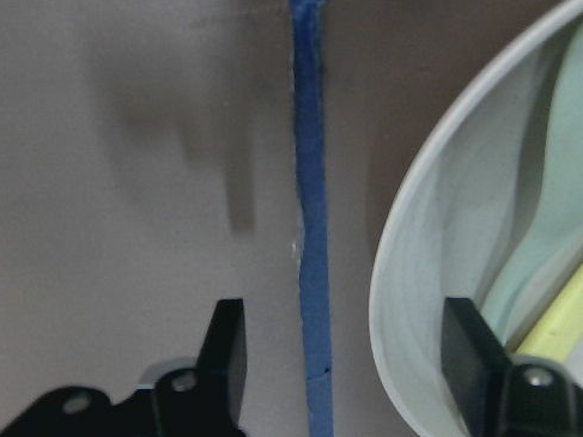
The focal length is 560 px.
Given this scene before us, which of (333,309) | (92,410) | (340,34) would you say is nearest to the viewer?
(92,410)

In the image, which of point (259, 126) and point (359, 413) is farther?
point (359, 413)

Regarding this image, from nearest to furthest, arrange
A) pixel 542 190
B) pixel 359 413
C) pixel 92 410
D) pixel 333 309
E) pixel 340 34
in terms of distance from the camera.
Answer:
pixel 92 410, pixel 340 34, pixel 542 190, pixel 333 309, pixel 359 413

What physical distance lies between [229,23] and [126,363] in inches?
4.91

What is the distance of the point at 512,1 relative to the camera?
0.468 feet

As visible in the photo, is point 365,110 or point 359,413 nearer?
point 365,110

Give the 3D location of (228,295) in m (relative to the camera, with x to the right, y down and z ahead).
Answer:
(-0.021, 0.025, 0.188)

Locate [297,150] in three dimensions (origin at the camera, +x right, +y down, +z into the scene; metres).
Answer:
(0.002, -0.020, 0.161)

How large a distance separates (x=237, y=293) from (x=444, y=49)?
0.100 meters

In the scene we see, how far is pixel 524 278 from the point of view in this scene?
191 mm

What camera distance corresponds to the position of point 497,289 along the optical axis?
0.640ft

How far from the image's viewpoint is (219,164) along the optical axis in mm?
162

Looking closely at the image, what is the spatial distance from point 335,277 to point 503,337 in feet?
0.220

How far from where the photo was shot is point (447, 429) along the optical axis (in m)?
0.201

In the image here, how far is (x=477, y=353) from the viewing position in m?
0.124

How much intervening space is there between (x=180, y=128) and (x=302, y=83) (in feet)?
0.118

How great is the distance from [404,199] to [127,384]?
0.397ft

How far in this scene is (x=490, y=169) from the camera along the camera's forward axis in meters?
0.170

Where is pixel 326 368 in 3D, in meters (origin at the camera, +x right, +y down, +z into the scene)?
(0.013, 0.056, 0.211)

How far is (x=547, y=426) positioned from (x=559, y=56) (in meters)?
0.105

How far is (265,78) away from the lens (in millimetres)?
149

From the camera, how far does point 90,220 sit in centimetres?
16.9

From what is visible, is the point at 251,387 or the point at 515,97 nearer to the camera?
the point at 515,97
